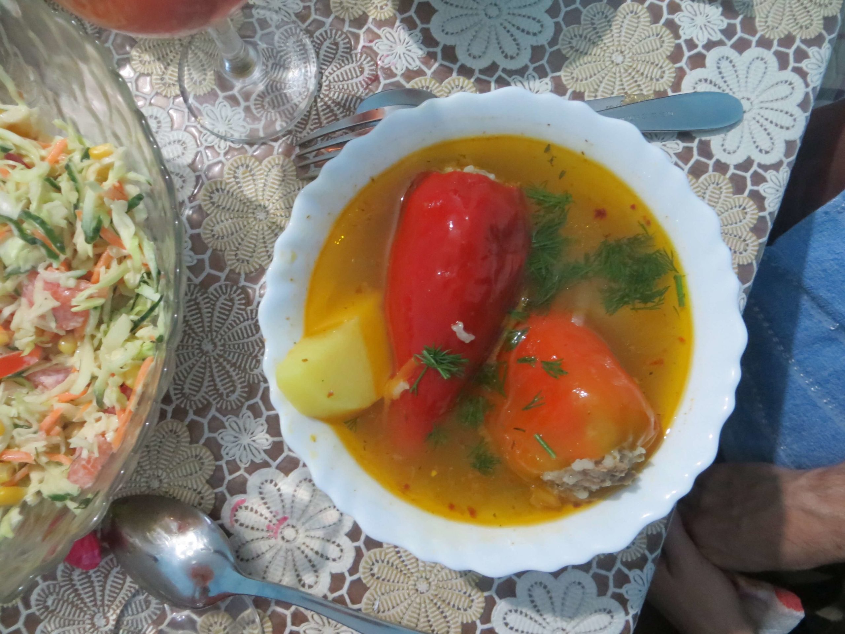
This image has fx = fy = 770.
> At what distance from the camera does the boiled potato chunk seen at (338, 366) appear?
The boiled potato chunk seen at (338, 366) has a depth from the camera of 31.4 centimeters.
> Measure the white scalloped bowl seen at (701, 294) to the boiled potato chunk seen at (338, 366), straight line.
The estimated distance from the boiled potato chunk seen at (338, 366) to the white scalloped bowl seen at (701, 294) is 15.2 centimeters.
> How far is the spoon bowl seen at (171, 549) to the metal fork seen at (618, 106)?
The straight-line distance between the spoon bowl seen at (171, 549) and the metal fork seen at (618, 106) is 28.7 centimeters.
> How far is the metal fork seen at (618, 106) from where the picture was taken?
The camera sees the metal fork seen at (618, 106) at a depth of 35.4 centimeters.
